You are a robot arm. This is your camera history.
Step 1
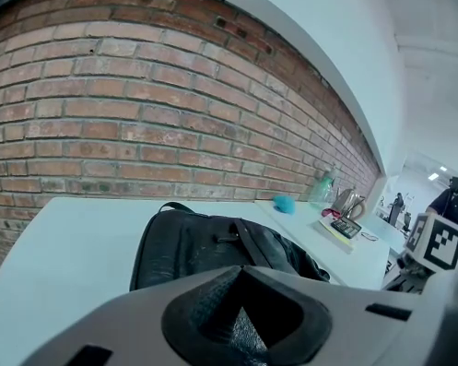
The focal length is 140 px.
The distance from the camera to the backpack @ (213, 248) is 0.164 metres.
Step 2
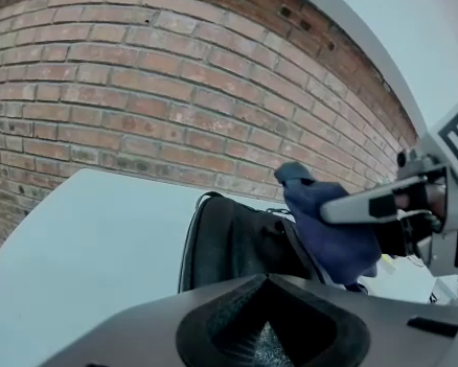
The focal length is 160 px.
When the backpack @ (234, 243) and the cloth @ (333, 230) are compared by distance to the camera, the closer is the cloth.
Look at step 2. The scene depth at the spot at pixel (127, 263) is 0.240 metres.
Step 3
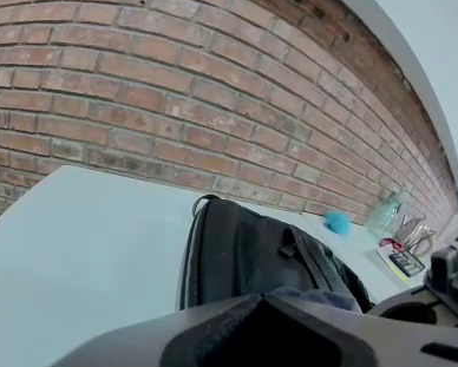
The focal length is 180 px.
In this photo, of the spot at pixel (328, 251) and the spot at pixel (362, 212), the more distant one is the spot at pixel (362, 212).
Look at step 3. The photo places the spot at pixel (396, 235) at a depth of 0.608 metres.
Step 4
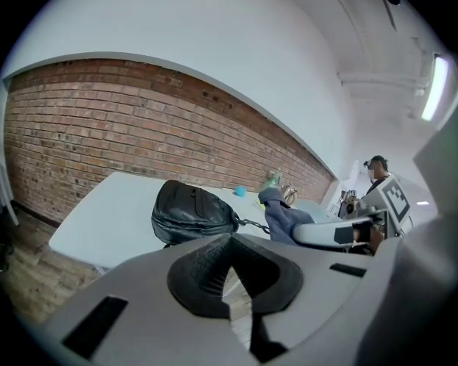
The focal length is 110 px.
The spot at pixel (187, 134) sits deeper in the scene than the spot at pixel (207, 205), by 0.237 metres.
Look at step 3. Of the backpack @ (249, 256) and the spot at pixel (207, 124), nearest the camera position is the backpack @ (249, 256).
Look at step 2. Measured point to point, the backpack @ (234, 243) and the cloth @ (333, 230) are 0.112 metres apart.
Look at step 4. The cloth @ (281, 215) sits 0.140 metres from the camera.
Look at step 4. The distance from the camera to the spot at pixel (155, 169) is 0.660 metres.
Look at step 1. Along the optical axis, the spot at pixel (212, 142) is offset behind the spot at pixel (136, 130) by 0.110 metres.
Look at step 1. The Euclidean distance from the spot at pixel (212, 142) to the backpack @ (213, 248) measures 0.386 metres.
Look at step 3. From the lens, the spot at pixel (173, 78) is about 0.417 metres away.
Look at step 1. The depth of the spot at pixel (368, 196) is 1.946 metres.
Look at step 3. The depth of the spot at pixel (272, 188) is 0.590 metres.
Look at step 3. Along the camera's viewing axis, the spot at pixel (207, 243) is 0.162 metres out.
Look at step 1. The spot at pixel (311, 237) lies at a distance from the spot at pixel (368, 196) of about 2.819 metres.
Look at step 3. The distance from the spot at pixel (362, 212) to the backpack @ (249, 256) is 0.876 metres.
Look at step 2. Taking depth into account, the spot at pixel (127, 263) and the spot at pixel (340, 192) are 0.341 metres apart.
